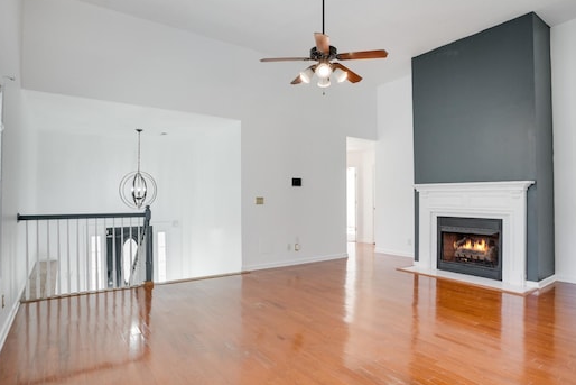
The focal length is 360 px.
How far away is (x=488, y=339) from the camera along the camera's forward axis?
2997 millimetres

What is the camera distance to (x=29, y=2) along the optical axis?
421 cm

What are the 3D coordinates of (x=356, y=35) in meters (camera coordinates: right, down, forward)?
(1.02, -2.31, 5.27)

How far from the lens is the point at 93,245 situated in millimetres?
8039

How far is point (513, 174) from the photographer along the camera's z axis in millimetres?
4765

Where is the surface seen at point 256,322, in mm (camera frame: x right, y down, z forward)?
(-307, 1258, 3453)

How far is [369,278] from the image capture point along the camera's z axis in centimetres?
520

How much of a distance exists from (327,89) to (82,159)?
519 cm

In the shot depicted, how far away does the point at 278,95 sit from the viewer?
617cm

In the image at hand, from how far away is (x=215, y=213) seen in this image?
22.5 feet

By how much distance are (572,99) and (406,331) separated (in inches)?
164

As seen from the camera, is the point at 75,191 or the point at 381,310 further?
the point at 75,191

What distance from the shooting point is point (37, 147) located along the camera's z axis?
699 cm

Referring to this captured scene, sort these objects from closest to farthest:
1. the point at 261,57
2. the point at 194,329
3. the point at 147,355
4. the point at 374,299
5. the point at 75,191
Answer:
the point at 147,355 < the point at 194,329 < the point at 374,299 < the point at 261,57 < the point at 75,191

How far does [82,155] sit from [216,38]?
13.2 ft

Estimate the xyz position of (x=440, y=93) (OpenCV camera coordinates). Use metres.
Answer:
(2.43, -1.56, 5.65)

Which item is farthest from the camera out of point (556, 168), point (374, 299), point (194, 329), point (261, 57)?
point (261, 57)

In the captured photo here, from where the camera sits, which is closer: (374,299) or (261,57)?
(374,299)

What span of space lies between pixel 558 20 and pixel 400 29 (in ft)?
6.92

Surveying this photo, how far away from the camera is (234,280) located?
5211mm

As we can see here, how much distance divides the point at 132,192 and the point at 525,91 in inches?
288

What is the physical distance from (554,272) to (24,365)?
6.16 m

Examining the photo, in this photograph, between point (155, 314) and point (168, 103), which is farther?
point (168, 103)
